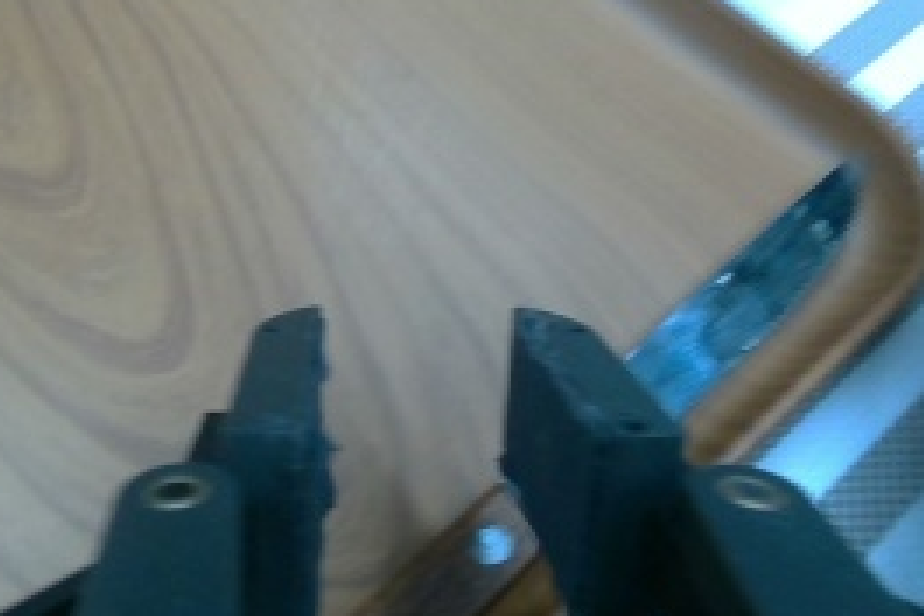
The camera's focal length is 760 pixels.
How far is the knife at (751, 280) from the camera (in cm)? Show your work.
Actual size ≈ 1.4 cm
Edge pixels: (731, 259), (781, 312)
Size in pixels = √((781 - 731)² + (312 - 259)²) = 73 px
Distance = focal length × actual size / size in pixels = 760 × 1.4 / 73 = 14.6 cm
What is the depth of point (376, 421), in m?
0.139
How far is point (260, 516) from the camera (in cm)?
7.3
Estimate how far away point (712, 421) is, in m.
0.136
